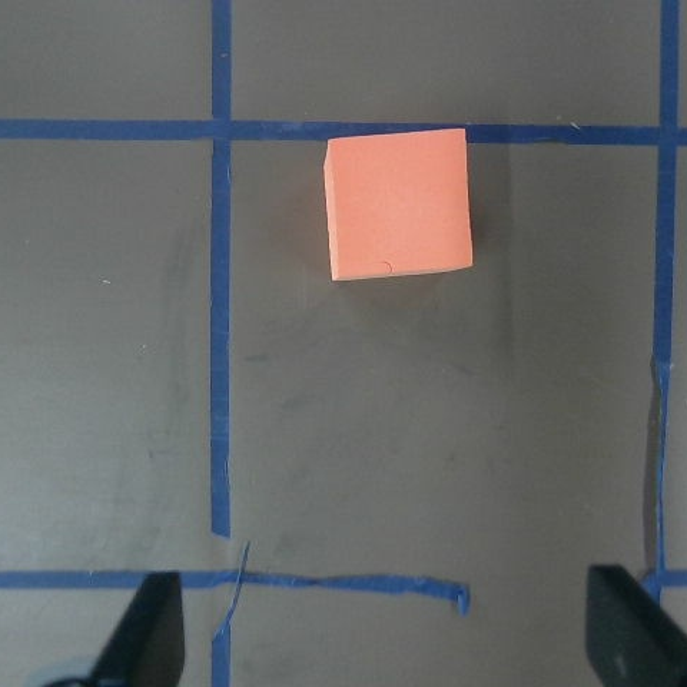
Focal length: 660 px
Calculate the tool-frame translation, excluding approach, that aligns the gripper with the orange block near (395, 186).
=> Move the gripper 0.6 inches right and 4.4 inches up.
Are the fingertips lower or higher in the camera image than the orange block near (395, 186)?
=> In the camera image, the fingertips appear lower than the orange block near (395, 186).
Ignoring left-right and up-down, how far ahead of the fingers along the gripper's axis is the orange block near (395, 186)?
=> Close to 5.6 inches.
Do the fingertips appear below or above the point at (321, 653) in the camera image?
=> The fingertips appear above the point at (321, 653) in the camera image.
